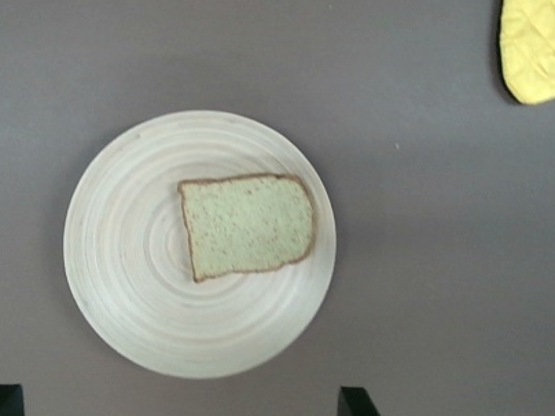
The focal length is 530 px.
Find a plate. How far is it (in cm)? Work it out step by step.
Location: (217, 327)
Edges: (63, 245), (334, 245)
Size in the image = 334 - 63 = 271 px
True size ~ 29.9 cm
Depth = focal length * true size / size in the image = 530 * 29.9 / 271 = 58.5 cm
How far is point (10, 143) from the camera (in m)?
0.59
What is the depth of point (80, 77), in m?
0.59
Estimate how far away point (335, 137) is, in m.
0.63
